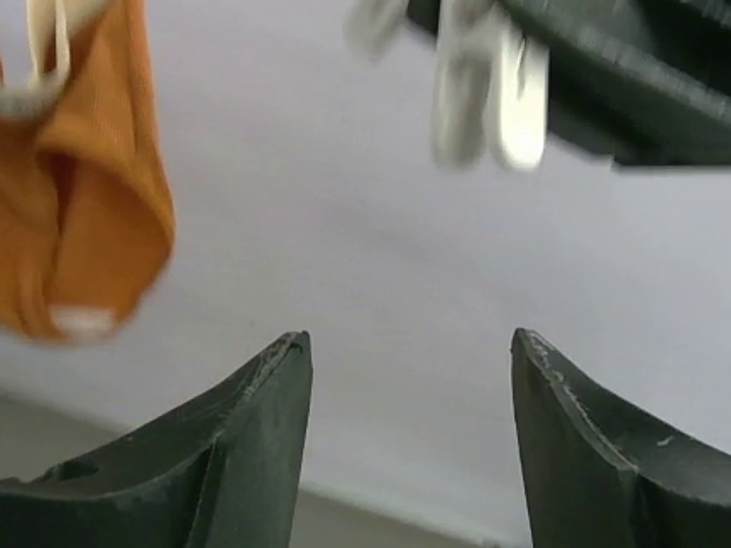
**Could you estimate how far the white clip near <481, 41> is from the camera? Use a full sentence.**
The white clip near <481, 41> sits 12.6 cm from the camera.

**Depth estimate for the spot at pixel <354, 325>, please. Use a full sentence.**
The camera is separated from the spot at pixel <354, 325> by 64.2 cm.

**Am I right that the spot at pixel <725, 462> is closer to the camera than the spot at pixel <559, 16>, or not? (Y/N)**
Y

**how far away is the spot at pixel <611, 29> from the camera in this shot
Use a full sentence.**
From where the picture was taken, the spot at pixel <611, 29> is about 12.8 cm away.

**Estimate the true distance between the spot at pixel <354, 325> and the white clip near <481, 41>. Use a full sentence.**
The distance of the spot at pixel <354, 325> from the white clip near <481, 41> is about 52.5 cm.

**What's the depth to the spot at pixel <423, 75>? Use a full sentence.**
The z-distance from the camera to the spot at pixel <423, 75> is 54.1 cm.

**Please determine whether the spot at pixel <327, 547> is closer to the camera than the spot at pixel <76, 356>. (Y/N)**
Y

